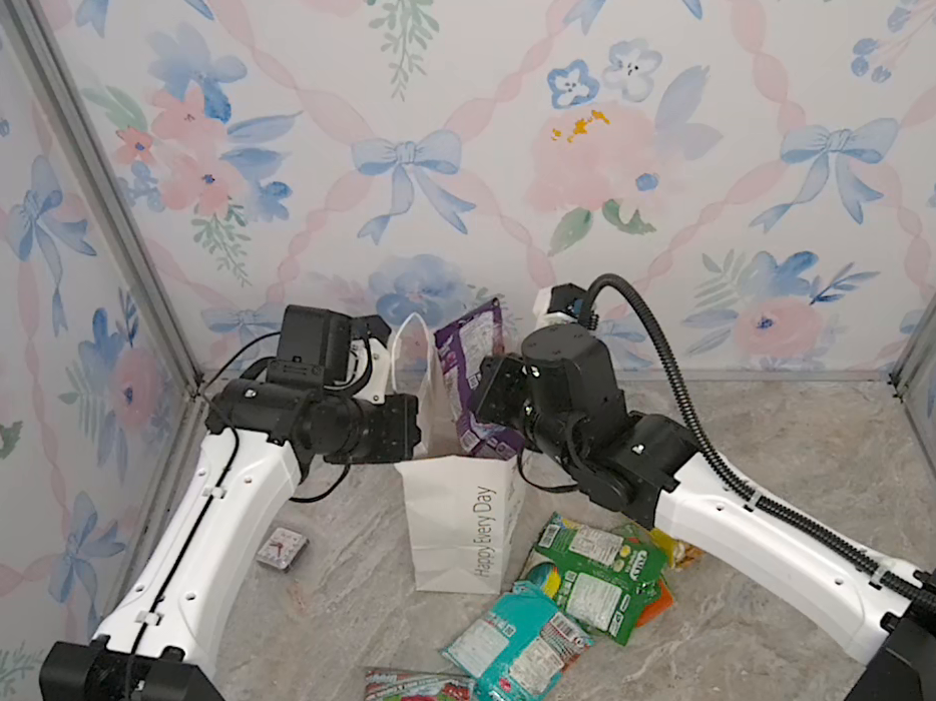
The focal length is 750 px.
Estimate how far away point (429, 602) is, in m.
0.98
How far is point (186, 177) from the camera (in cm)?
99.5
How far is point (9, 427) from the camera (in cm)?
82.1
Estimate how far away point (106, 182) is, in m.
0.97
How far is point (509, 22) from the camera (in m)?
0.86
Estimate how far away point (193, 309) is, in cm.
116.2
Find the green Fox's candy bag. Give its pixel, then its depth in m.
(605, 577), 0.946 m
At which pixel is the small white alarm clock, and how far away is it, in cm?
(285, 547), 99.8 cm
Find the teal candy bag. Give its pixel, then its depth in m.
(523, 649), 0.896 m
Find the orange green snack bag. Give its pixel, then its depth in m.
(665, 601), 0.960 m
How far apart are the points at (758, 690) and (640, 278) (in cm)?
60.1
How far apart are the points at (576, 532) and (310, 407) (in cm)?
49.8
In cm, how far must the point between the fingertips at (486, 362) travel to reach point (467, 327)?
6.1
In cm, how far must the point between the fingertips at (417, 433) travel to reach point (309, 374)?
22.1
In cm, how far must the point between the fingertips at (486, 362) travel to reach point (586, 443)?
22.5
